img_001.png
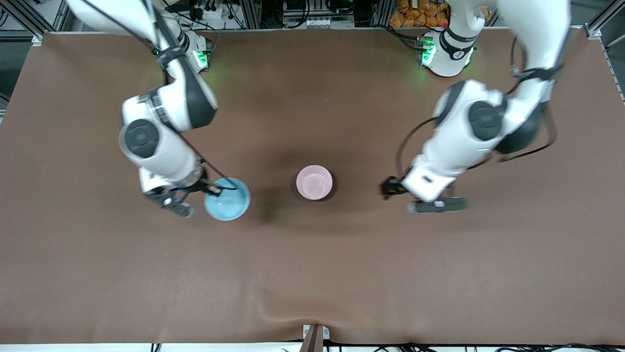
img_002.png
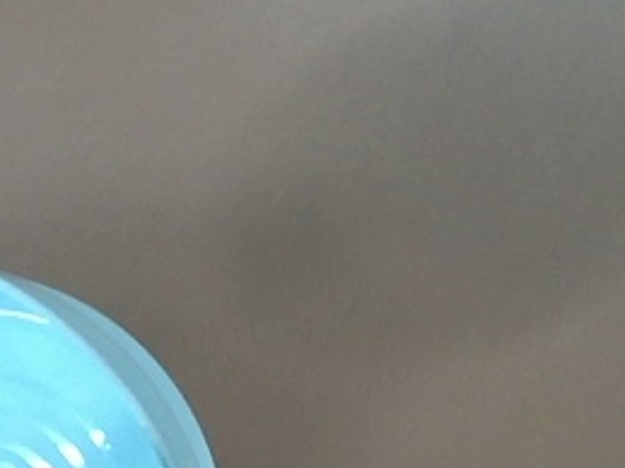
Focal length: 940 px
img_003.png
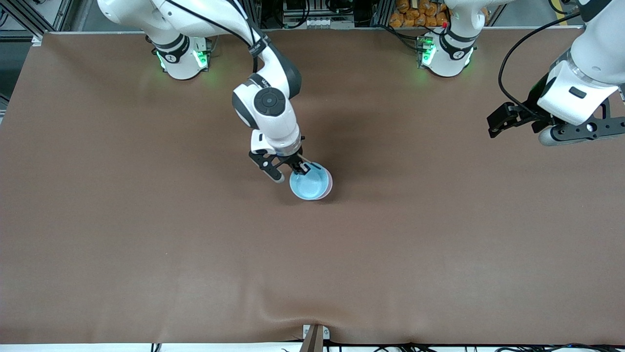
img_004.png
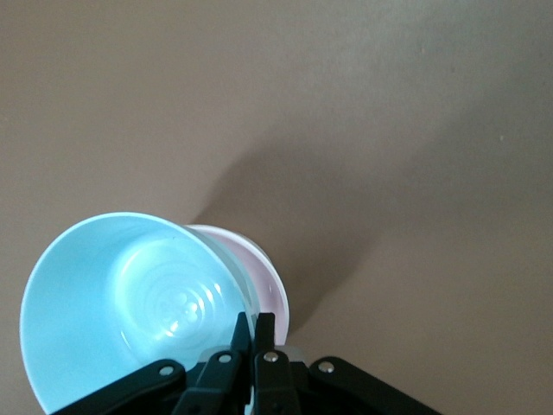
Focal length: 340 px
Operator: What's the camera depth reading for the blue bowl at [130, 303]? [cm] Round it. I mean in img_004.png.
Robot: 19
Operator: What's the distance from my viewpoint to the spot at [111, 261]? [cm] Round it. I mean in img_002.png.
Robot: 34
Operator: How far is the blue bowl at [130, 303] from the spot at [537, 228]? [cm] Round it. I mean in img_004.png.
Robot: 27
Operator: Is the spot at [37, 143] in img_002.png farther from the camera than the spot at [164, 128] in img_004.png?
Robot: Yes.
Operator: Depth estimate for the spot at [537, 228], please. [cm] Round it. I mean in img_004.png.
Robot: 23
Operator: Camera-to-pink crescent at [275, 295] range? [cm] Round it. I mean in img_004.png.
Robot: 25
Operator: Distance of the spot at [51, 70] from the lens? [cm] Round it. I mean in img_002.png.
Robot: 33
